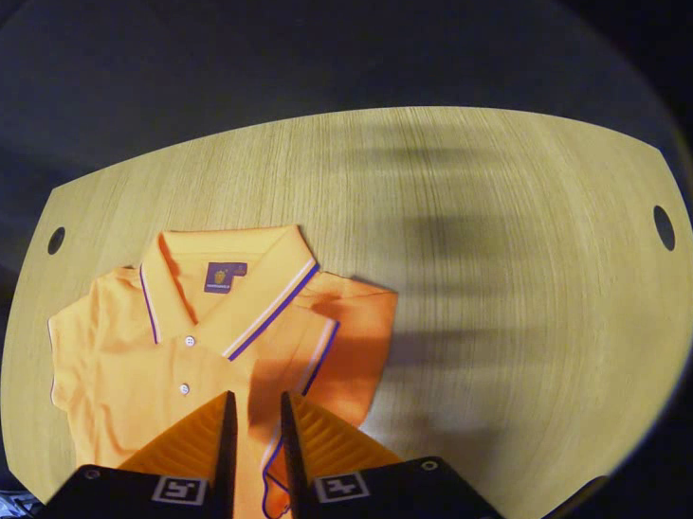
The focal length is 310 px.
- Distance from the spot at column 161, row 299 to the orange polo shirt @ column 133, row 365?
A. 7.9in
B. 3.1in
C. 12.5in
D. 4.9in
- B
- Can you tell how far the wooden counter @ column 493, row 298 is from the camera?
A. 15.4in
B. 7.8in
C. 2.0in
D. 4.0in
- B
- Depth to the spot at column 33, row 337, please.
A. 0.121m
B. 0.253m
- B
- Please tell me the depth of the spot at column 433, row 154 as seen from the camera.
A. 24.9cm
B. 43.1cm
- A
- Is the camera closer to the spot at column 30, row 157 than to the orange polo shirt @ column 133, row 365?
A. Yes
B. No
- B
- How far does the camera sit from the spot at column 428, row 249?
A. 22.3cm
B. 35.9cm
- A
